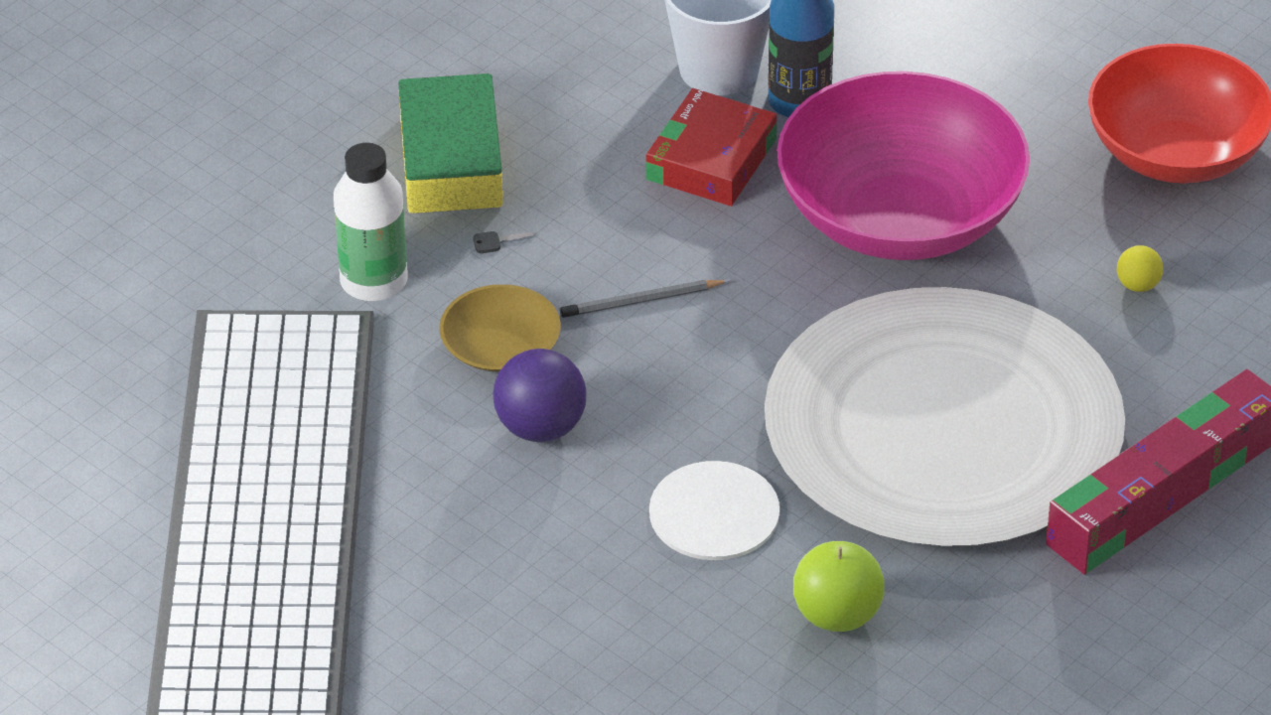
distance from camera to the coaster located at <714, 510>: 299 cm
the spot at pixel <861, 91> to the coaster located at <714, 510> dist: 41 cm
the pencil located at <638, 297>–the bowl located at <1180, 111> distance: 47 cm
the bowl located at <1180, 111> range from camera: 328 cm
distance the spot at pixel <795, 342> to the spot at pixel <1058, 701>: 37 cm
the spot at pixel <841, 67> to the spot at pixel <1032, 510> dist: 50 cm
depth reading for the pencil located at <638, 297>: 313 cm
